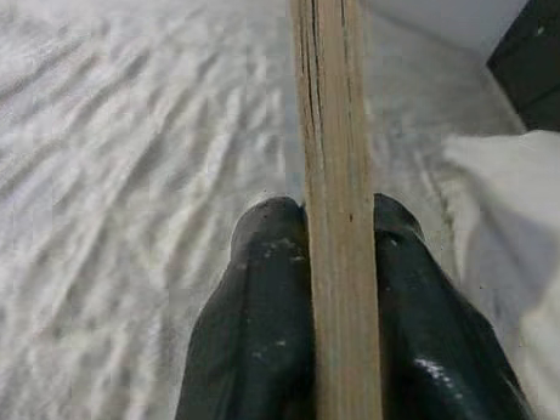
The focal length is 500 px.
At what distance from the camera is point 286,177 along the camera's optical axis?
547 millimetres

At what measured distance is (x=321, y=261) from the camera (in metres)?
0.063

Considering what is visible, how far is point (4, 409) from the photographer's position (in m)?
0.279

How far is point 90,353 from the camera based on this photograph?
31.8 centimetres

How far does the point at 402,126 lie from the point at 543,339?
18.30 inches

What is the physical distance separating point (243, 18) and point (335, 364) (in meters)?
0.860

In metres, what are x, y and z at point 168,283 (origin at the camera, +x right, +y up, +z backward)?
(-0.086, -0.056, -0.381)

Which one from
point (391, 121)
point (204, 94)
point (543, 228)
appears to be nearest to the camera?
point (543, 228)

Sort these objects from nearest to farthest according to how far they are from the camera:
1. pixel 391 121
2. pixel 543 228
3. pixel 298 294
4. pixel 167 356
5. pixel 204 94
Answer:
pixel 298 294 → pixel 167 356 → pixel 543 228 → pixel 204 94 → pixel 391 121

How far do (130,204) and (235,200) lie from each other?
0.103 m

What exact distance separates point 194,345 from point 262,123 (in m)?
0.562

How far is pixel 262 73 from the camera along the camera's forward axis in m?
0.714

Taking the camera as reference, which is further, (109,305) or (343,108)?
(109,305)

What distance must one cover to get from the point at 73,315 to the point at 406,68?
86.7cm

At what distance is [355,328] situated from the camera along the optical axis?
0.062m

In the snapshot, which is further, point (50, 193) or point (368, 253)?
point (50, 193)

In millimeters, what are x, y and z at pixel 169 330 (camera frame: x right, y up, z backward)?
(-78, -85, -353)

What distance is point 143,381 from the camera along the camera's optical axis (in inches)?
12.57

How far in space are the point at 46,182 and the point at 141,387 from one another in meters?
0.191

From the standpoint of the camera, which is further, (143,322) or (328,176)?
(143,322)

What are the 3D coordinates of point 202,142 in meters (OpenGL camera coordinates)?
(-0.084, 0.073, -0.529)

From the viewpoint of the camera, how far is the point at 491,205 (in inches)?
20.59

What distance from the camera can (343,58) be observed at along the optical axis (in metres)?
0.068
